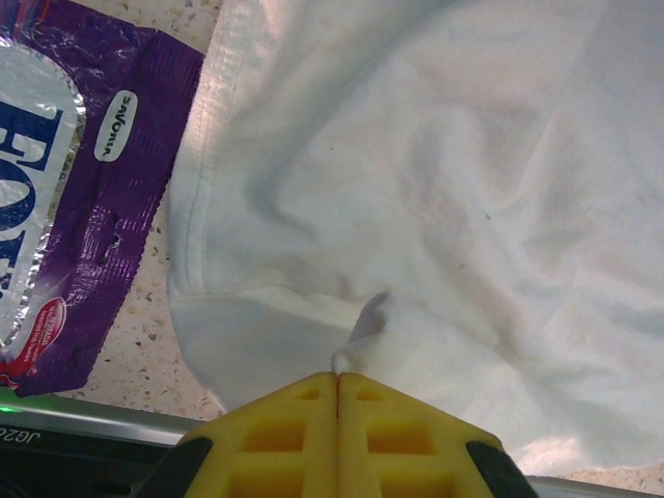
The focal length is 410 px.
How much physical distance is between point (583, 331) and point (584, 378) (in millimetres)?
26

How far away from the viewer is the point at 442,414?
0.232 feet

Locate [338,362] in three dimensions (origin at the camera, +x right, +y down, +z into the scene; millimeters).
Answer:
(2, 27, 97)

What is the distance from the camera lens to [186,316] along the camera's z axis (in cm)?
15.8

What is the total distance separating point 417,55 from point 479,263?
0.08 m

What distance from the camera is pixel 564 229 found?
0.569ft

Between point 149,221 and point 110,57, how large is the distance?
2.16 inches

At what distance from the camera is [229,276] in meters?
0.15

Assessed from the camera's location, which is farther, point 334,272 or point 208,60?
point 334,272

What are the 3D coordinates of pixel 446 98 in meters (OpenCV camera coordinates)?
(0.043, -0.056, 0.150)

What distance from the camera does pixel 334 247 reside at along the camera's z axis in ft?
0.51

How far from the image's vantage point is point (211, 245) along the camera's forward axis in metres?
0.15

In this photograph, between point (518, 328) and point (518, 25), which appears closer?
point (518, 25)

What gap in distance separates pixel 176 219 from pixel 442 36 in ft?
0.38

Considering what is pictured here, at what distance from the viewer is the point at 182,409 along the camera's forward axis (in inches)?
6.88

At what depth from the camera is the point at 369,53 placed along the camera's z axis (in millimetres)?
143
